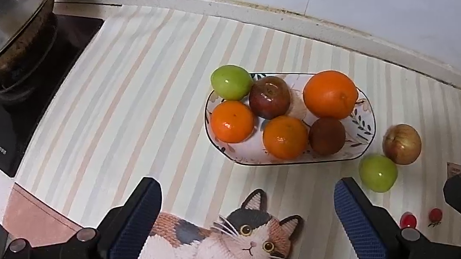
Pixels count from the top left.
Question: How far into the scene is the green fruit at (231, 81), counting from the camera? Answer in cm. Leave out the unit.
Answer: 38.0

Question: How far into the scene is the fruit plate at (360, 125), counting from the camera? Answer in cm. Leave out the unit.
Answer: 41.5

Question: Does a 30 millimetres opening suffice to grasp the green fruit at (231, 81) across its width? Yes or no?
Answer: No.

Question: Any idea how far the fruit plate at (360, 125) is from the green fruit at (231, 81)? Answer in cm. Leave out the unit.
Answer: 22.7

